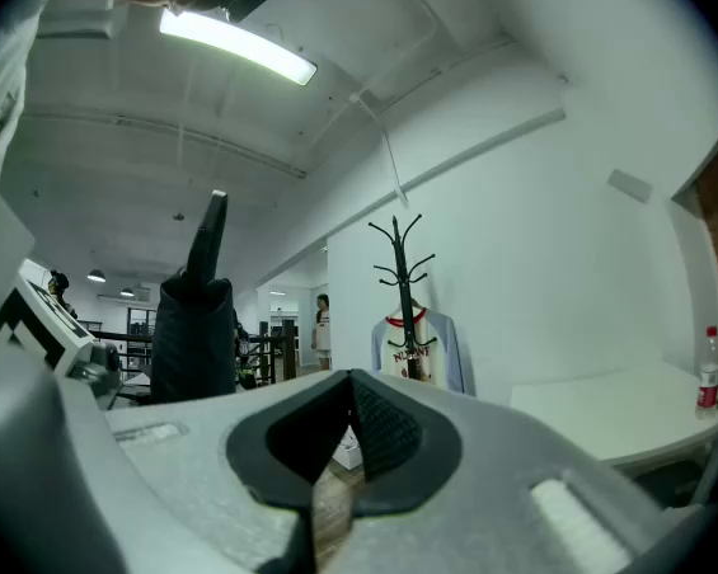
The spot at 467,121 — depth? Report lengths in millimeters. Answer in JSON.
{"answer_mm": 959}
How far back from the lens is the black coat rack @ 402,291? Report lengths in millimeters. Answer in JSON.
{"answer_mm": 1002}
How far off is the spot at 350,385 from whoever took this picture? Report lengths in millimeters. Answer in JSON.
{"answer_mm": 105}
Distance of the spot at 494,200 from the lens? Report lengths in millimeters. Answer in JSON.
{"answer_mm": 933}
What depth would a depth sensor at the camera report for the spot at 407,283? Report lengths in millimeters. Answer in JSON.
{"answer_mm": 1000}
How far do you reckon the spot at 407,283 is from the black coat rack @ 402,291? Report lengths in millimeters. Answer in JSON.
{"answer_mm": 48}
